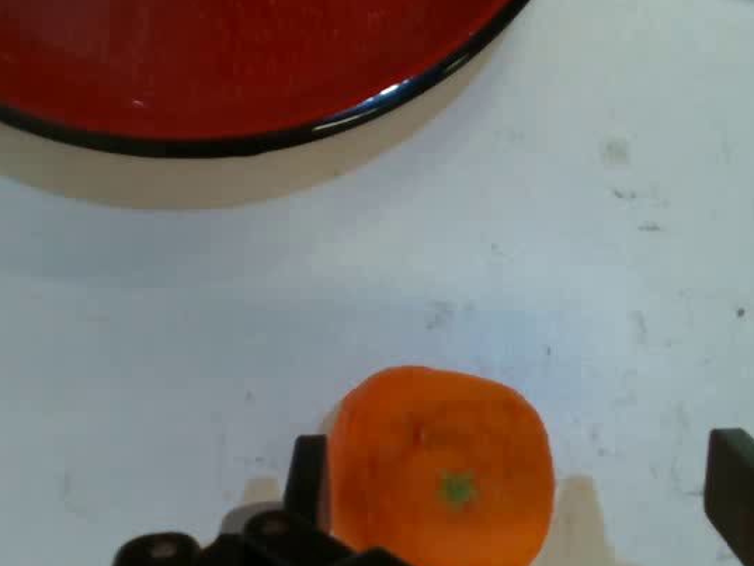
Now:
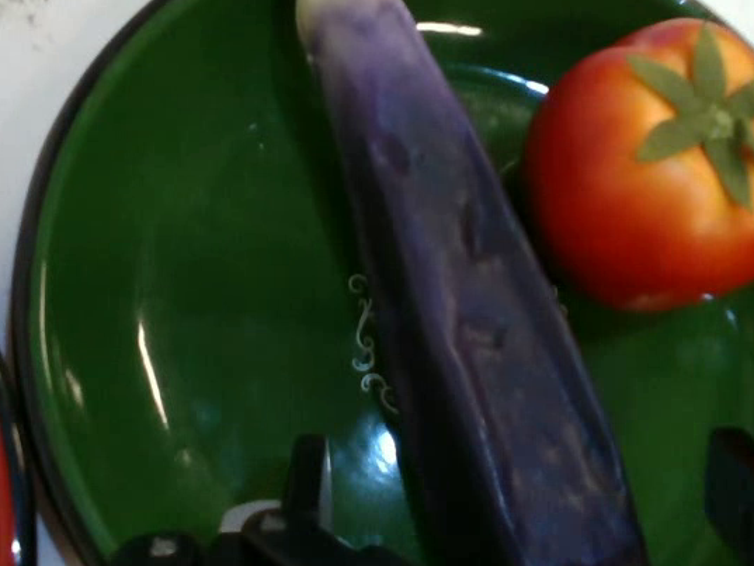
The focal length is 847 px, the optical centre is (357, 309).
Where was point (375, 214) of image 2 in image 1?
out of view
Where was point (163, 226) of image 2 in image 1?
out of view
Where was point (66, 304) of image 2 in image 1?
out of view
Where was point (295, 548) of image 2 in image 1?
on the gripper
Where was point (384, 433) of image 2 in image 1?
out of view
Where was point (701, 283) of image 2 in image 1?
out of view
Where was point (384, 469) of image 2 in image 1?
out of view
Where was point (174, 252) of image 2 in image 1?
out of view
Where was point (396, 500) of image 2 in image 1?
out of view
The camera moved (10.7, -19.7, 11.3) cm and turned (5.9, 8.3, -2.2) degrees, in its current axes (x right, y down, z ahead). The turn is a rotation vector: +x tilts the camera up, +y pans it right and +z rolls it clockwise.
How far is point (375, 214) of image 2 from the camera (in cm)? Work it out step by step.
Match in image 1: out of view, so can't triangulate
Estimated depth: about 21.6 cm
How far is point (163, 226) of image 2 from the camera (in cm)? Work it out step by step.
Match in image 1: out of view, so can't triangulate
Estimated depth: about 22.7 cm
